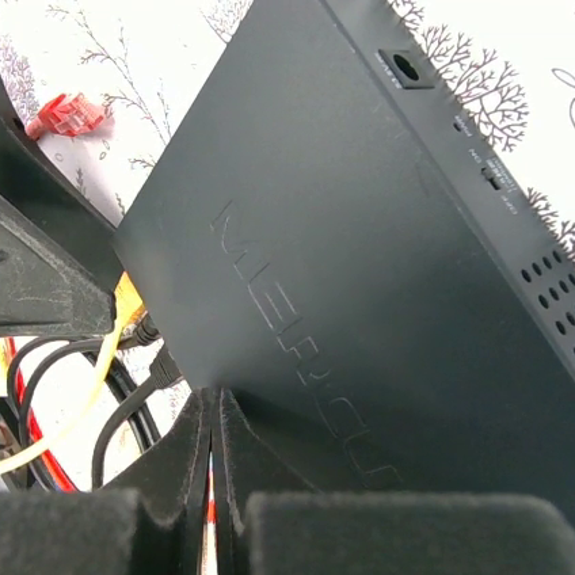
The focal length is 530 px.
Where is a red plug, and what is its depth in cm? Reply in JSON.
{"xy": [69, 115], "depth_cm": 19.9}
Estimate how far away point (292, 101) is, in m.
0.10
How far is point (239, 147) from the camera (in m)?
0.12
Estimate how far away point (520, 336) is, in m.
0.09
